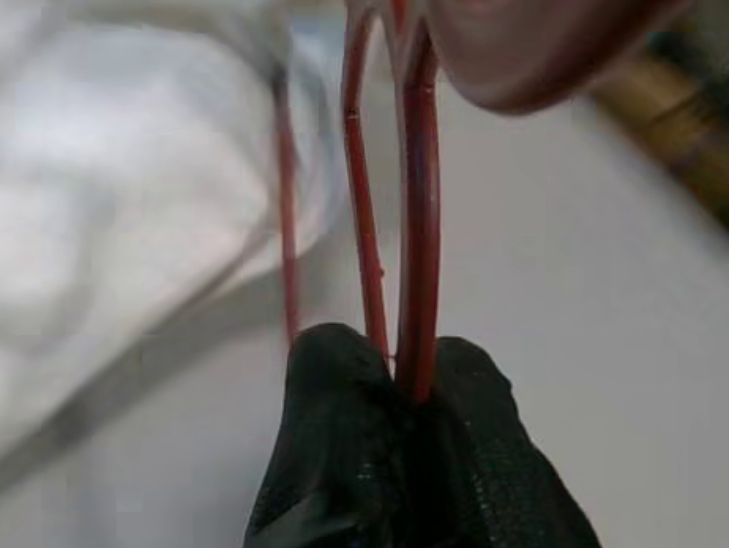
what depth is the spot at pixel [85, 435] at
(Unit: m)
0.200 meters
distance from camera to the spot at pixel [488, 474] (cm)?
6.4 centimeters
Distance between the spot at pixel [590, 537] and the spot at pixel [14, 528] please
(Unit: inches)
6.9 inches
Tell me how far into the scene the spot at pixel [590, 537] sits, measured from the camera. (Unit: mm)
62 millimeters
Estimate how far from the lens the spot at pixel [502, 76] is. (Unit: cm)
6.5 centimeters
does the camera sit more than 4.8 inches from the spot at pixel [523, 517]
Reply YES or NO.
NO
